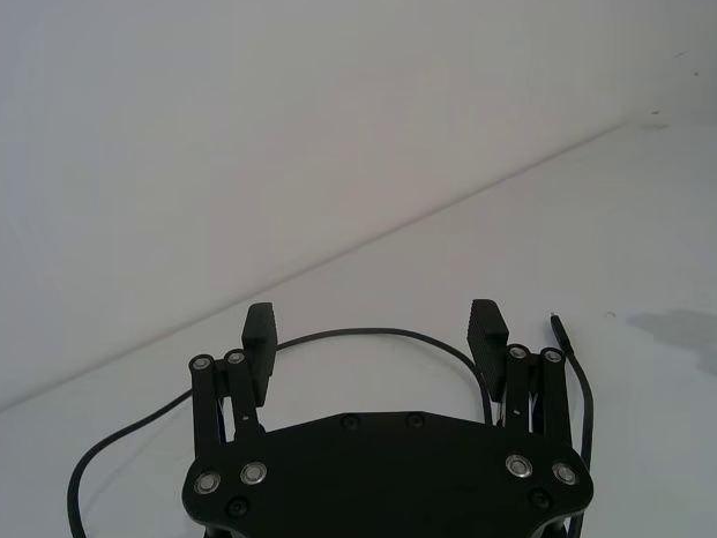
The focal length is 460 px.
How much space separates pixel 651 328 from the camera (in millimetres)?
321

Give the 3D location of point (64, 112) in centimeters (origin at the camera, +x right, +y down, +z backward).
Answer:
(-23.2, -12.3, -35.5)

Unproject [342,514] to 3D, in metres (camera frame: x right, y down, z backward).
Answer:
(-0.003, 0.050, -0.092)

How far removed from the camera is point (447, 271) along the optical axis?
0.456 m

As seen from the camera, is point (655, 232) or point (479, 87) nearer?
point (655, 232)

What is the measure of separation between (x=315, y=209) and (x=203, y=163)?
13.0cm

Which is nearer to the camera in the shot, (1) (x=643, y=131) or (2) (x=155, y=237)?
(2) (x=155, y=237)

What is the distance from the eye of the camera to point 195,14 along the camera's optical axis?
380 mm

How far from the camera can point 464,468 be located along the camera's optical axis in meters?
0.101

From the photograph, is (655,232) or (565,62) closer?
(655,232)

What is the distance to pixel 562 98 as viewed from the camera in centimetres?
62.4

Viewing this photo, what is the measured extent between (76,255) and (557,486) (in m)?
0.419

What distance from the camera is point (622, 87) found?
0.670 meters

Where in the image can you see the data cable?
(370, 330)

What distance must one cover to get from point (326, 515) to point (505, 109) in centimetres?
58.9

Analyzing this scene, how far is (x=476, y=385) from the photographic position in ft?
1.057

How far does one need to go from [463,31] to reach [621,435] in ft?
1.455

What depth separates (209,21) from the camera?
1.270 feet
